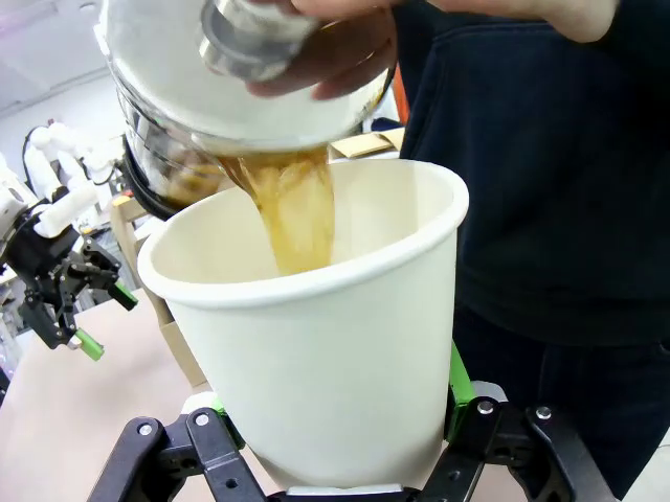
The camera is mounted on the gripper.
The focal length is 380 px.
**Question:** Is the spot at pixel x=392, y=139 nearer to the point the photo was taken from than the spot at pixel x=88, y=457? Return a boolean.
**Answer:** false

**Question:** Roughly how far is the spot at pixel x=392, y=139 from the spot at pixel x=40, y=190 in the actual scene? Tell me briefly.
**Answer:** Just about 181.9 centimetres.

**Question:** Along the viewing direction, how far away is the spot at pixel x=400, y=388? Tell me briefly.
**Answer:** Depth: 8.6 centimetres.

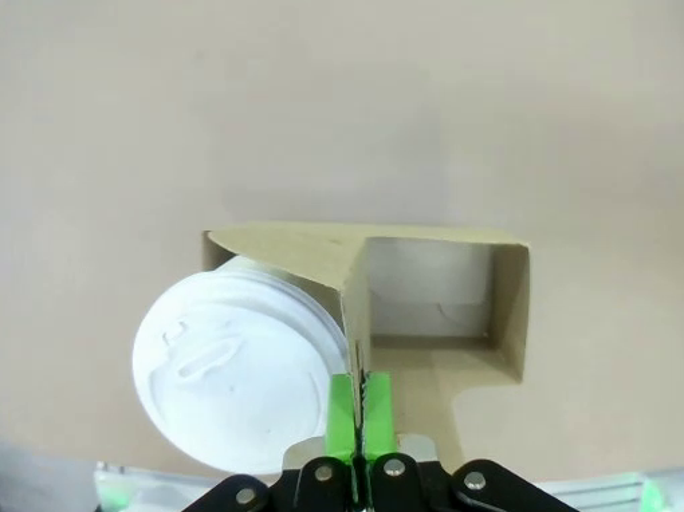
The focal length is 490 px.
**Question:** Roughly how far is the spot at pixel x=35, y=15 from the spot at pixel x=608, y=350 in the actual scene? Tell me briefly.
**Answer:** Just about 74.9 centimetres.

**Question:** Along the viewing direction, how far away is the spot at pixel x=46, y=236? Tell me briefly.
**Answer:** Depth: 46.9 centimetres.

